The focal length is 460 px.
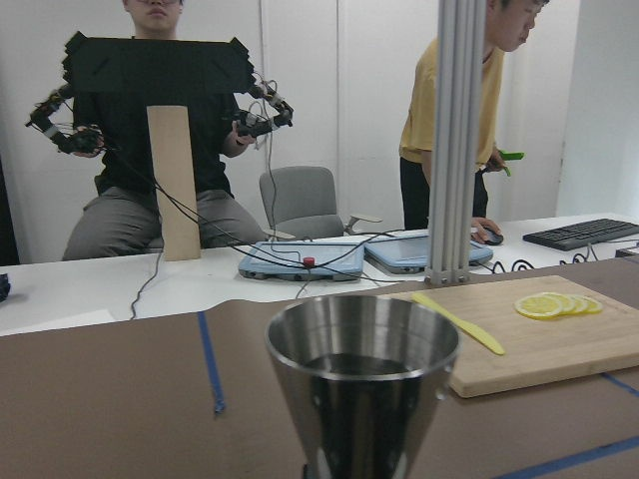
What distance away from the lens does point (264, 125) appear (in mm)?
1309

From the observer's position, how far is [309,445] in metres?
0.117

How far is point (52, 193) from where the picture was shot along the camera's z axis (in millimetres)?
2239

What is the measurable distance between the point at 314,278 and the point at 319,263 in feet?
0.149

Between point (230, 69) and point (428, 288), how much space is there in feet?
2.527

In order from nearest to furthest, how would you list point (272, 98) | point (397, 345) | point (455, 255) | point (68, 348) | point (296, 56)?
point (397, 345) < point (68, 348) < point (455, 255) < point (272, 98) < point (296, 56)

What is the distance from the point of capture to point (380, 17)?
257.0 centimetres

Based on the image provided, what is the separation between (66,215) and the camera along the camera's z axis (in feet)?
7.502

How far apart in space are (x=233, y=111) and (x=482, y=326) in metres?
1.273

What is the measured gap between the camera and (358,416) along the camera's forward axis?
0.105 meters

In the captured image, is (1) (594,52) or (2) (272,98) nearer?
(2) (272,98)

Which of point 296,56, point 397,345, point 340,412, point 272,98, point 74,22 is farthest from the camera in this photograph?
point 296,56

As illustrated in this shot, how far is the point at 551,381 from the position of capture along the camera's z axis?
481mm

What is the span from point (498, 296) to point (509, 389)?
0.220 metres

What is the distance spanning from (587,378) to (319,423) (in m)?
0.485

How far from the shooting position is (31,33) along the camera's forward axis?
2061mm

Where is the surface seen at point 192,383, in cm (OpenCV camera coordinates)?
(-13.4, 14.8, 48.6)

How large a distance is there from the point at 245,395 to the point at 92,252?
1.012 metres

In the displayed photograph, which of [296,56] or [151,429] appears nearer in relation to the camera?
[151,429]

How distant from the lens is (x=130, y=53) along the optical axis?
42.51 inches

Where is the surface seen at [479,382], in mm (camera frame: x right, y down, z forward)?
(157, 138, 456)

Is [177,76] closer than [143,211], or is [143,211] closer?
[177,76]

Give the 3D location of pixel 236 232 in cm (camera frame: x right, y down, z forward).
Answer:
(-26.1, -3.1, 144.2)
